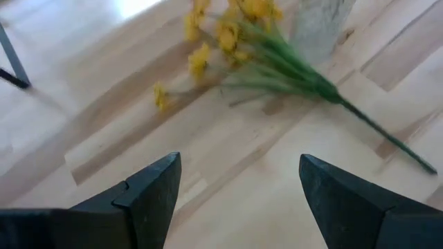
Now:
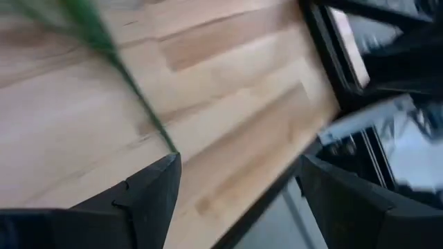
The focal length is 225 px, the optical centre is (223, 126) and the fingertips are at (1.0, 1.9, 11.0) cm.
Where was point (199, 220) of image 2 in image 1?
out of view
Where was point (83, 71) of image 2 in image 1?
[315, 116]
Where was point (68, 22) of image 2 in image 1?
[290, 84]
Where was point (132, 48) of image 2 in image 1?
[343, 84]
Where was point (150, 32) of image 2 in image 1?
[351, 67]
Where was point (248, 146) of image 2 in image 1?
out of view
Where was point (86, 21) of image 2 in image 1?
[306, 77]
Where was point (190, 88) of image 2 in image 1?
[413, 99]
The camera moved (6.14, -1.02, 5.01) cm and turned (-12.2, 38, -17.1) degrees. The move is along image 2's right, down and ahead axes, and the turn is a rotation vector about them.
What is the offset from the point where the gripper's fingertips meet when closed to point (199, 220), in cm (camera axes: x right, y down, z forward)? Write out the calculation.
Same point in image 1: out of view, so can't triangulate
Depth ≈ 23.1 cm
Right of the camera = (x - centre x) × depth / focal length = (199 - 223) × 23.1 / 225 = -2.5 cm
Down from the camera = (y - centre y) × depth / focal length = (220 - 126) × 23.1 / 225 = 9.7 cm
Offset = (right, down, depth) - fingertips = (-2.5, 9.7, 23.1) - (1.0, 1.9, 11.0) = (-3.5, 7.8, 12.1) cm
Between the fingers? no
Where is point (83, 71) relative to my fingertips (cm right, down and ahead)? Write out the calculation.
Same point in image 1: (315, 116)
Lens distortion: small
Without the rotation = (315, 116) rotated by (12.2, -38, 17.1) degrees = (168, 72)
Shift in x = 168 - 83 = 85 px
Pixels from centre = 168 - 223 = -55 px
Depth = (focal length × move right - pixels from centre × move ahead) / shift = (225 × 6.14 - (-55) × 5.01) / 85 = (1381.5 - (-275.55)) / 85 = 1657.05 / 85 = 19.5 cm
Right of the camera ≈ -12.3 cm
Down from the camera ≈ -4.8 cm
Offset = (right, down, depth) - fingertips = (-12.3, -4.8, 19.5) - (1.0, 1.9, 11.0) = (-13.3, -6.7, 8.5) cm
Between the fingers? no
